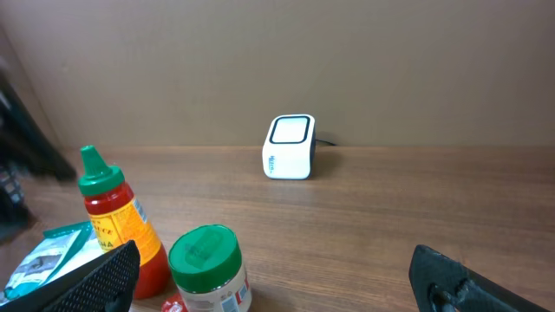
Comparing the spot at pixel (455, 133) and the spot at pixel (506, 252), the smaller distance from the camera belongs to the spot at pixel (506, 252).
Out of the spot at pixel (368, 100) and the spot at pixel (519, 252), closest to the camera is the spot at pixel (519, 252).
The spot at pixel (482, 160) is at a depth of 488 millimetres.
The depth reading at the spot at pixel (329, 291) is 295 millimetres.
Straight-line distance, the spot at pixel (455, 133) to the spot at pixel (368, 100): 178 millimetres.
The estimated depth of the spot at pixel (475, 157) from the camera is 500 millimetres.
